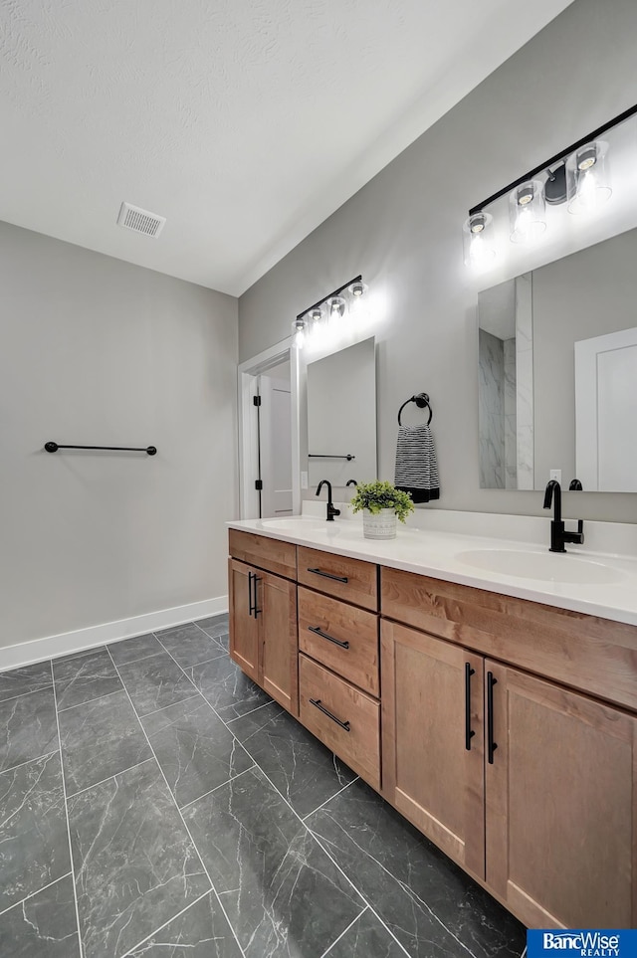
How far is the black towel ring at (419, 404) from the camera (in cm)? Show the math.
Endpoints: (397, 413), (432, 413)
Actual size ≈ 15.5 cm
Size in pixels = 432 − 397 = 35 px
Focal length ≈ 380 px
Distance = focal length × actual size ÷ size in pixels = 380 × 15.5 ÷ 35 = 168.3 cm
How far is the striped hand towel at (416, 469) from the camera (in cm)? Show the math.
Endpoints: (418, 425), (417, 503)
Actual size ≈ 33.5 cm
Size in pixels = √((418 − 417)² + (503 − 425)²) = 78 px
Distance = focal length × actual size ÷ size in pixels = 380 × 33.5 ÷ 78 = 163.2 cm
